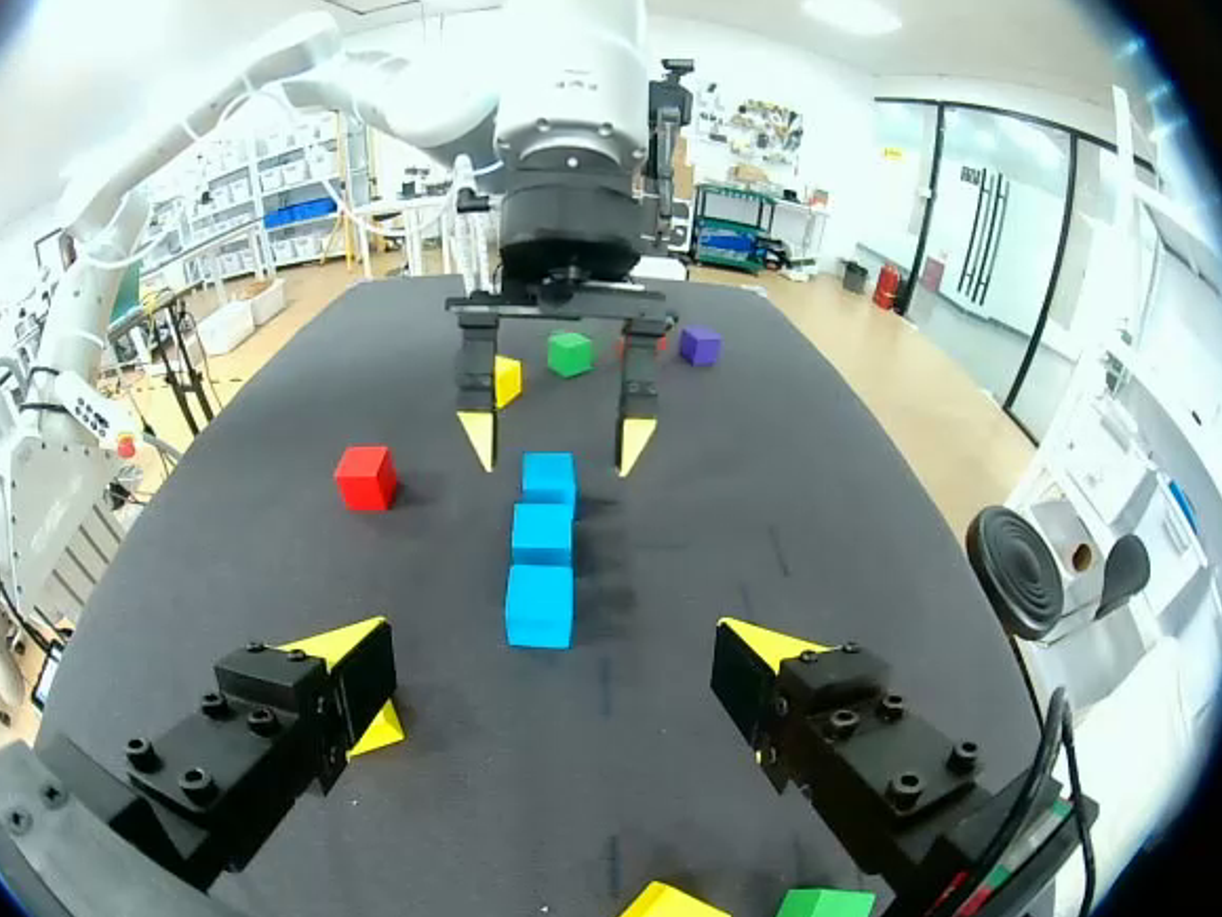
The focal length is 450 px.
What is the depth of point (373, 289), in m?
0.606
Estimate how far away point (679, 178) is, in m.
3.254
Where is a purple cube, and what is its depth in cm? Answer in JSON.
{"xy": [698, 346], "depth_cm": 41.9}
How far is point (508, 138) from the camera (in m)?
0.202
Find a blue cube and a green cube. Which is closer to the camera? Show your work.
Blue cube: at (540, 599), depth ~ 19.5 cm
Green cube: at (567, 348), depth ~ 39.0 cm
Compare the depths: 19.5 < 39.0
Closer to the camera: blue cube
